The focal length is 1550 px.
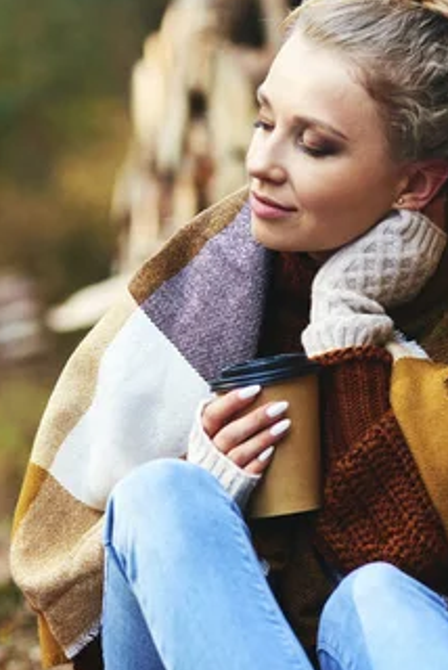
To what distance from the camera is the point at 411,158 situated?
2.02 meters

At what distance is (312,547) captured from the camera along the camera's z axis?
2.02 metres

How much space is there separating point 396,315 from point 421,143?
24cm

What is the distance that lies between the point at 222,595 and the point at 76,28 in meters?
14.7

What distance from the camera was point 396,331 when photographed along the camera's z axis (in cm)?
202

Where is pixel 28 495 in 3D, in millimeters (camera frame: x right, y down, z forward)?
(-275, 225, 2168)

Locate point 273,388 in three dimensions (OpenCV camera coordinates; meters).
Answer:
(0.06, 0.07, 1.95)

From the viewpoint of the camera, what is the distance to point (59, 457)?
7.03 feet

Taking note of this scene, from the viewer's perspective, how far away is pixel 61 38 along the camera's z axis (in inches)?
639

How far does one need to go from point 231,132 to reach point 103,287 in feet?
6.85

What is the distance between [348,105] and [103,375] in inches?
19.4

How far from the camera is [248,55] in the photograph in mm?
4864

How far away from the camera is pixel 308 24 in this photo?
6.75 feet

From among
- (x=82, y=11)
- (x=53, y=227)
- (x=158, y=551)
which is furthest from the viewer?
(x=82, y=11)

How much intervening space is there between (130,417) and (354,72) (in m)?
0.54

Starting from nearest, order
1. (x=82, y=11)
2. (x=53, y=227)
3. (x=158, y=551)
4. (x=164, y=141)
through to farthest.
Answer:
1. (x=158, y=551)
2. (x=164, y=141)
3. (x=53, y=227)
4. (x=82, y=11)

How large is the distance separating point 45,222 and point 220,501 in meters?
9.86

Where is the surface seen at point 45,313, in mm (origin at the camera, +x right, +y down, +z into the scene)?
(-1110, -136, 9597)

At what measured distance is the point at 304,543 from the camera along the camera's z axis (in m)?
2.03

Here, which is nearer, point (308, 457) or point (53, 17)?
point (308, 457)

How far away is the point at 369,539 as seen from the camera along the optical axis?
6.35ft

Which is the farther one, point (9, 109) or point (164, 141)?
point (9, 109)

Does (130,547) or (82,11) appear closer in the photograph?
(130,547)
